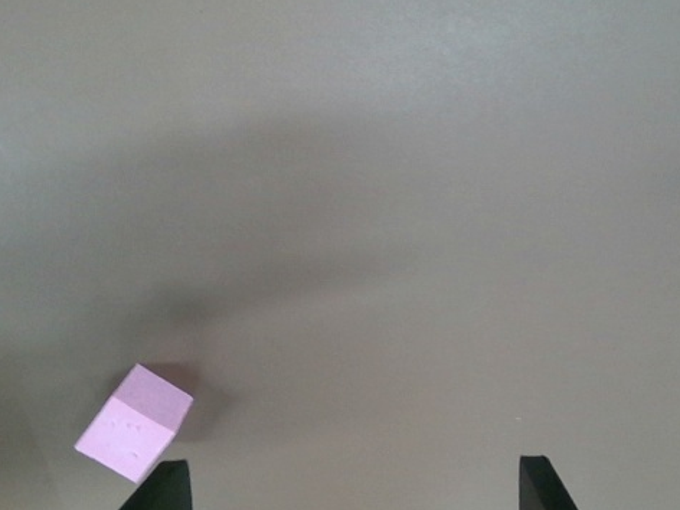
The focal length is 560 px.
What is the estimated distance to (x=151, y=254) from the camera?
1.636ft

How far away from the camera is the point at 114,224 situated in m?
0.492

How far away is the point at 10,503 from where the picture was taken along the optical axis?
57.2cm

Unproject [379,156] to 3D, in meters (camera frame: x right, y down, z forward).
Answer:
(0.034, -0.083, 0.472)

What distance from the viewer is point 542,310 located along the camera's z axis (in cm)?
50.7

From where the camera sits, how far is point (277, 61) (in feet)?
1.486

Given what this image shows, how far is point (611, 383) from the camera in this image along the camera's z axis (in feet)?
1.730

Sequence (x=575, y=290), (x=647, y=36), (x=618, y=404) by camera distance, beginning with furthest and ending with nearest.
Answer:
(x=618, y=404)
(x=575, y=290)
(x=647, y=36)

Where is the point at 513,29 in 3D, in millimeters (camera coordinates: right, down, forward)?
(140, -182, 441)

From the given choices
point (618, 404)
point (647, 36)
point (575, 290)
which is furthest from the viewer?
point (618, 404)

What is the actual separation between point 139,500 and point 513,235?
418mm

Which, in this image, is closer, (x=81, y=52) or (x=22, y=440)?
(x=81, y=52)

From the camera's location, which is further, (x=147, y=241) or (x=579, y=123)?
(x=147, y=241)

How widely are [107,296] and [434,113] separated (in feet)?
1.069

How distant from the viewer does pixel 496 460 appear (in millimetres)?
553

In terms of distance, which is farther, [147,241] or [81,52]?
[147,241]

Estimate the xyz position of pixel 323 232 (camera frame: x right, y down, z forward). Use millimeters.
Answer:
(-13, -19, 491)

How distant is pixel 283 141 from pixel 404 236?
0.131m

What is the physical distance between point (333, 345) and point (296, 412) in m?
0.080

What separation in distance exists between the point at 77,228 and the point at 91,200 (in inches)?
1.10

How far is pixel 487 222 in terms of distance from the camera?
1.590ft

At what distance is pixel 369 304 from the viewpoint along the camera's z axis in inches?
20.01

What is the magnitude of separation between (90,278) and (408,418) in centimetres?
31.9
